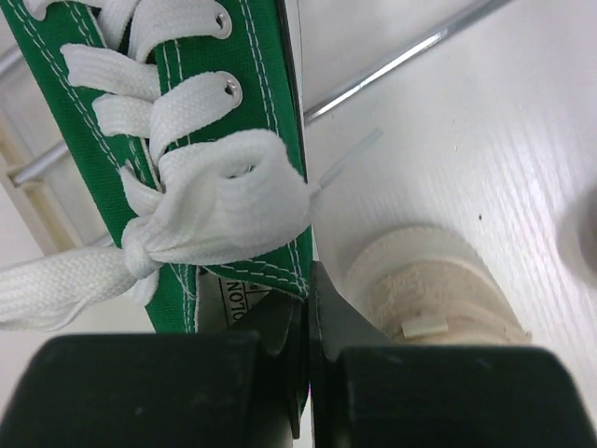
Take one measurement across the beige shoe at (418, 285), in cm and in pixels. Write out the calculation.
Real size ≈ 7.7 cm
Endpoints: (343, 285), (497, 285)
Size in the image = 497 − 343 = 154 px
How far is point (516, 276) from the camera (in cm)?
20.1
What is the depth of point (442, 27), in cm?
19.0
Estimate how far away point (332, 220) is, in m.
0.213
